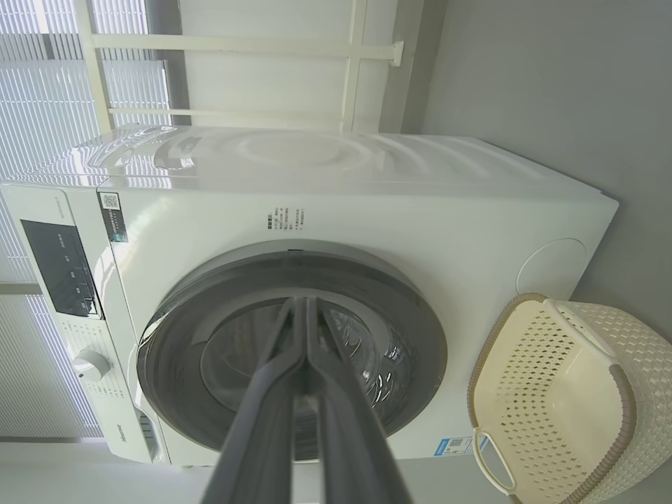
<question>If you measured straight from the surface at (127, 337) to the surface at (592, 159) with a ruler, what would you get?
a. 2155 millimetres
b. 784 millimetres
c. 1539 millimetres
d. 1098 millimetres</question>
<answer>b</answer>
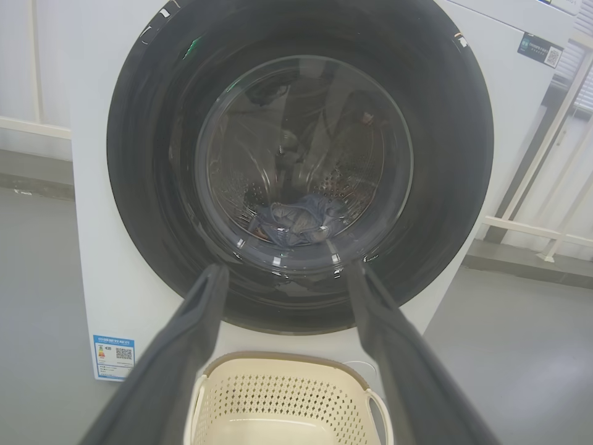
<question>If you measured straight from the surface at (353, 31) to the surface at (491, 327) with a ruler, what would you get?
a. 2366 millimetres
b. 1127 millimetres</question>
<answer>b</answer>
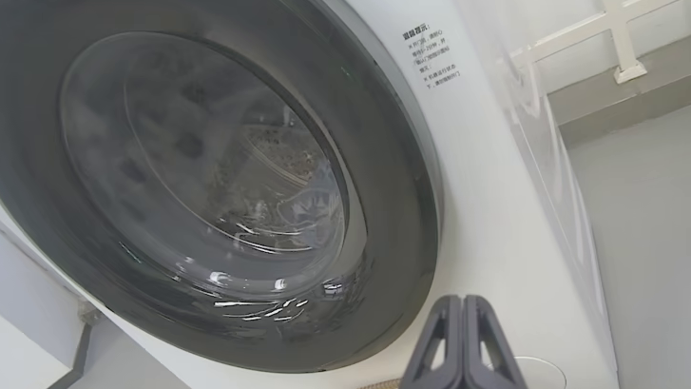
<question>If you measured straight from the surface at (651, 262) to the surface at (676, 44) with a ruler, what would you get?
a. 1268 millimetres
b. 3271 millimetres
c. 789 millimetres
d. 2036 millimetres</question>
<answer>c</answer>
